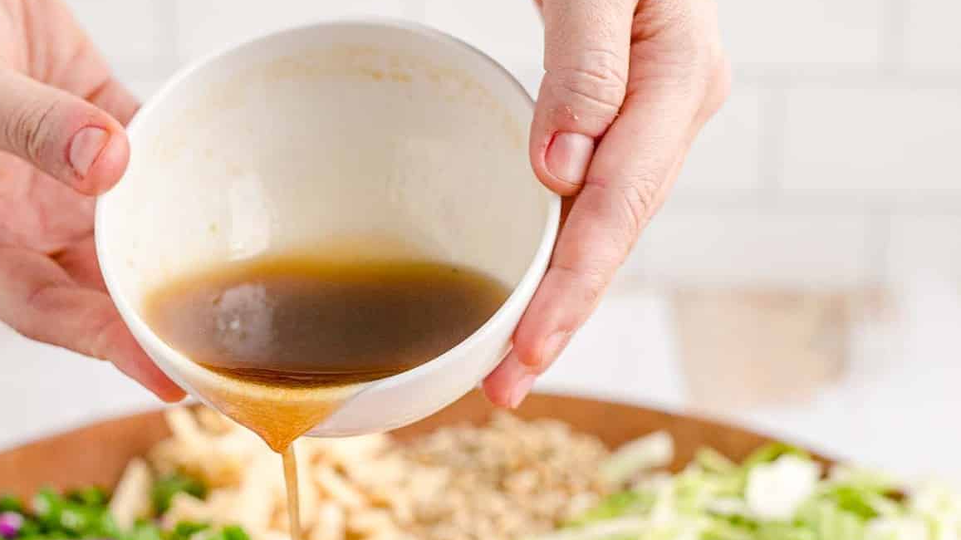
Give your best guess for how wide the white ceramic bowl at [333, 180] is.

11.3 cm.

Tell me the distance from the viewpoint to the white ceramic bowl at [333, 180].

67.7 cm.

